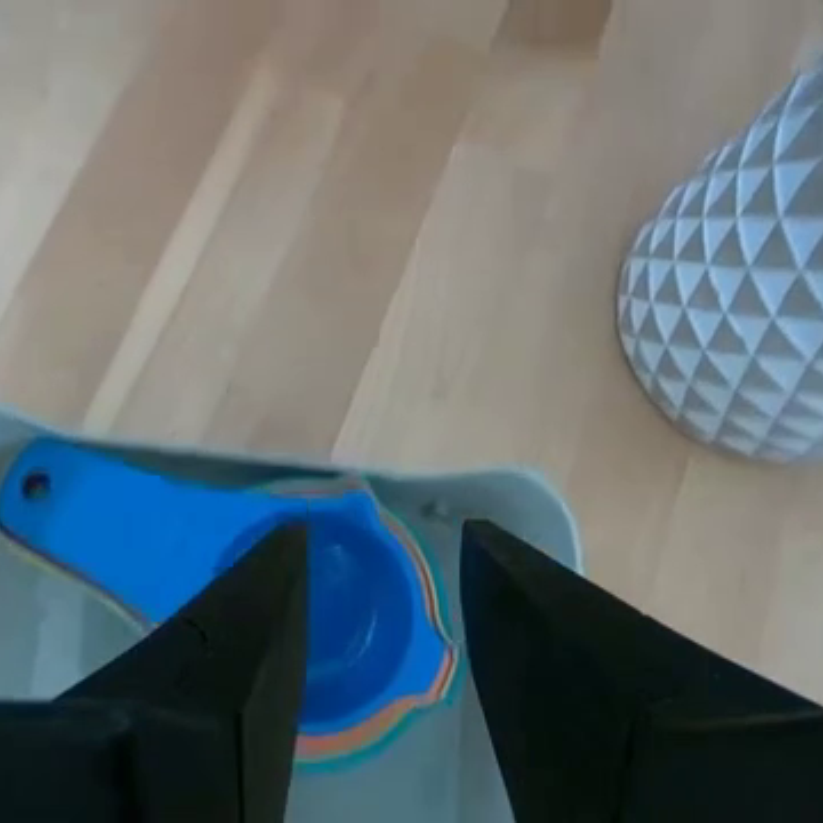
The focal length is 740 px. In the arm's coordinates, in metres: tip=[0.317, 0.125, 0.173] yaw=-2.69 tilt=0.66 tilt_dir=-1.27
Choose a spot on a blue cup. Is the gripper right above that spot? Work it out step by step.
Blue cup: pixel (360, 606)
Spot straight below the gripper: (288, 608)
Offset right in the image ≈ 0.017 m
Offset up in the image ≈ -0.002 m
Image right, in the arm's axes = (cos(yaw), sin(yaw)) = (cos(-2.69), sin(-2.69)) = (-0.900, -0.436)
Image up, in the arm's axes = (-sin(yaw), cos(yaw)) = (0.436, -0.900)
Move = offset right * image right + offset up * image up = 0.017 * (-0.900, -0.436) + (-0.002) * (0.436, -0.900) = (-0.016, -0.006) m
New position = tip + move = (0.317, 0.125) + (-0.016, -0.006) = (0.301, 0.119) m
Length of the move = sqrt((-0.016)^2 + (-0.006)^2) = 0.017 m
Lined up (within 0.02 m)? 0.017 < 0.02, so yes
